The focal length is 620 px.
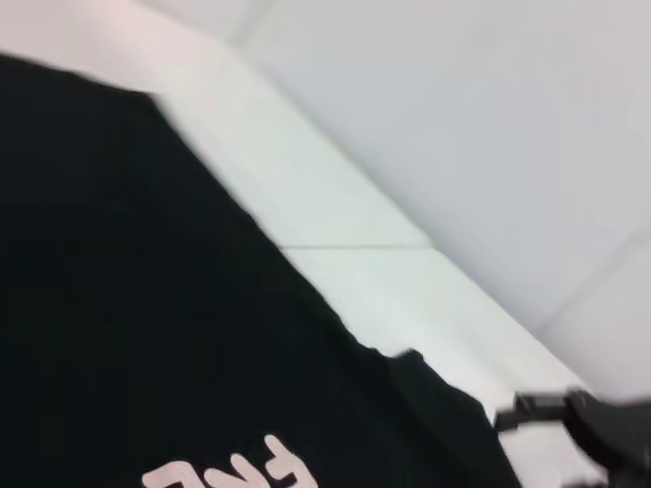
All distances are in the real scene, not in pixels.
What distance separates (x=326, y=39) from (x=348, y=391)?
75.1 centimetres

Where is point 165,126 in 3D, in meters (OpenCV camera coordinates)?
(-0.167, -0.133, 0.680)

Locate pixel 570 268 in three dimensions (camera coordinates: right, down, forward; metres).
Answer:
(0.356, 0.030, 0.882)

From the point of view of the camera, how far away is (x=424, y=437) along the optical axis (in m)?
0.49

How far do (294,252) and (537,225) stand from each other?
17.18 inches

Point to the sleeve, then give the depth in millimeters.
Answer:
(428, 387), 563 millimeters

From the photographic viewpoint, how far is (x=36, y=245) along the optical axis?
0.40 meters

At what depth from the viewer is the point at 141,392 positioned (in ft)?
1.16

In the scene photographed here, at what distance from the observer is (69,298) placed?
1.255 ft

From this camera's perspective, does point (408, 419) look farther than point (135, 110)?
No

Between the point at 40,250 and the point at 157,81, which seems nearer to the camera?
the point at 40,250

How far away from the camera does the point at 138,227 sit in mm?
491

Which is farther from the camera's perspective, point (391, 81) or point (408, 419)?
point (391, 81)

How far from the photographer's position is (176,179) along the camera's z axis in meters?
0.60

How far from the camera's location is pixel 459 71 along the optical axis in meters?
0.95

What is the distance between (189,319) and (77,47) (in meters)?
0.42

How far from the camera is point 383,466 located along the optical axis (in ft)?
1.41

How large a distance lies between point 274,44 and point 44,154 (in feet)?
2.29
